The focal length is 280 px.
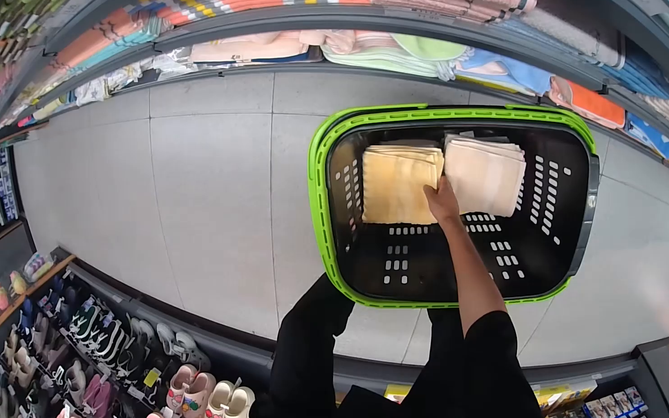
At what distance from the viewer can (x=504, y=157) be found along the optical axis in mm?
538

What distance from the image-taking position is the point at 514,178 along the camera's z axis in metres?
0.545

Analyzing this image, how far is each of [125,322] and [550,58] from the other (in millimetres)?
2317

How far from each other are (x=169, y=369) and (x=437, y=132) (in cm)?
156.4

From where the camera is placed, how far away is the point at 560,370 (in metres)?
0.853

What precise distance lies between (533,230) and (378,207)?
0.384 metres

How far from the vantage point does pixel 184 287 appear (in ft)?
4.126

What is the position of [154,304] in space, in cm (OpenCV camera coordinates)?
(-112.2, 56.6, 136.9)

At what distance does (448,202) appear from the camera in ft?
1.720

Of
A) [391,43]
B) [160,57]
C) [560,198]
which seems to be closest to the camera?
[560,198]

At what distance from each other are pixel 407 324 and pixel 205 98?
47.05 inches

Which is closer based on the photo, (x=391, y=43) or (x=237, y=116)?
(x=391, y=43)

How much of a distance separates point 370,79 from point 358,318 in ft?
2.987

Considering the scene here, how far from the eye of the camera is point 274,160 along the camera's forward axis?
2.971 ft

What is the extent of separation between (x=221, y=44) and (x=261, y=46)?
0.114 m

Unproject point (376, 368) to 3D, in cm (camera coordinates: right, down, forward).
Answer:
(20.0, 79.5, 120.2)

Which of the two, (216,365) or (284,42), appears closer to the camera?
(284,42)

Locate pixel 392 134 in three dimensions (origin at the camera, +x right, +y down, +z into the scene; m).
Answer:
(0.166, -0.217, 0.771)

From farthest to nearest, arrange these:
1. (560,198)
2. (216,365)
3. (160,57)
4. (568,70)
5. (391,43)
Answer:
1. (216,365)
2. (160,57)
3. (391,43)
4. (560,198)
5. (568,70)

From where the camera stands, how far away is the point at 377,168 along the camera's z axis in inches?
24.23

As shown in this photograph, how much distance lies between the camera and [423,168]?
0.583 meters

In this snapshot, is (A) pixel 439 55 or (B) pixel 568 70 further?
(A) pixel 439 55

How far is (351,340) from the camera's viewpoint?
1.144 metres
